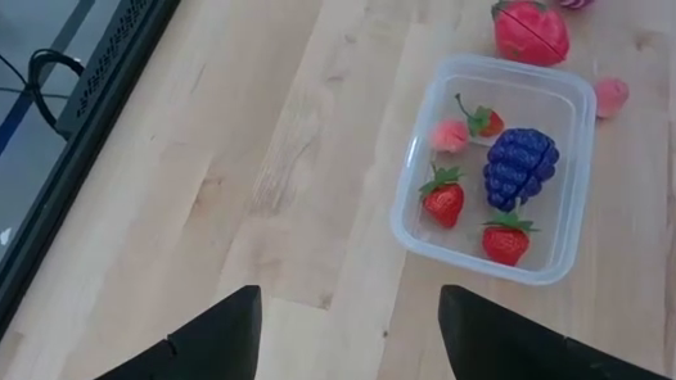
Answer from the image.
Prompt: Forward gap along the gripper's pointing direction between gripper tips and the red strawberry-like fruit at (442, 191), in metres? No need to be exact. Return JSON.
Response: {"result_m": 0.21}

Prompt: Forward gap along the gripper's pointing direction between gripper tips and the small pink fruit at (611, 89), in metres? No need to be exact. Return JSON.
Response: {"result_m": 0.27}

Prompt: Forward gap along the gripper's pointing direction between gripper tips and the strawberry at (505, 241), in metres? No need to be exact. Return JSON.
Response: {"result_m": 0.18}

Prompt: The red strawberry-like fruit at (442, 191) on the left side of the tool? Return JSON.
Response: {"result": false}

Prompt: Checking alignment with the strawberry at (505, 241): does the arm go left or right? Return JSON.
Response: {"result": "right"}

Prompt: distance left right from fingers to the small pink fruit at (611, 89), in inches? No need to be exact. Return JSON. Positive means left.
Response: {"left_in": -9}

